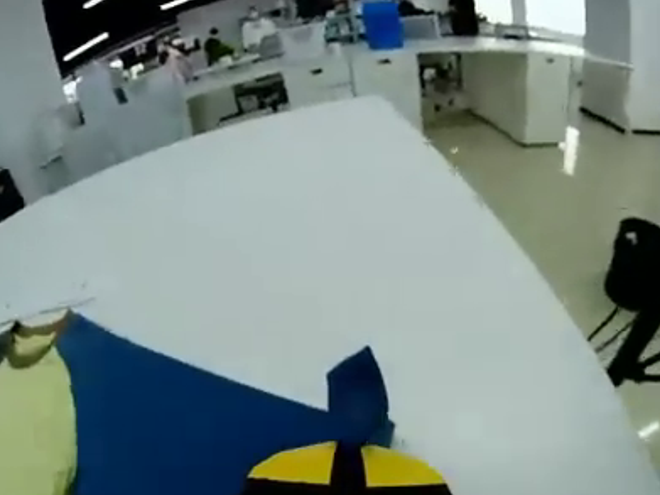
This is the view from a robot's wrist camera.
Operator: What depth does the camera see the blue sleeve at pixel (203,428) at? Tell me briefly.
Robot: The blue sleeve at pixel (203,428) lies at roughly 20.2 centimetres from the camera.
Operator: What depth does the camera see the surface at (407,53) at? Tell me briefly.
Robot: The surface at (407,53) lies at roughly 191.0 centimetres from the camera.
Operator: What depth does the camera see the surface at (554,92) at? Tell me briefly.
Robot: The surface at (554,92) lies at roughly 205.7 centimetres from the camera.
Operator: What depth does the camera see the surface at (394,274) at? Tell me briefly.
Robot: The surface at (394,274) lies at roughly 29.6 centimetres from the camera.
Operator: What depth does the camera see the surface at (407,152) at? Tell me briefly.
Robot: The surface at (407,152) lies at roughly 50.2 centimetres from the camera.
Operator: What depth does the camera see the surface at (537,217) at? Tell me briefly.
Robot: The surface at (537,217) lies at roughly 161.4 centimetres from the camera.
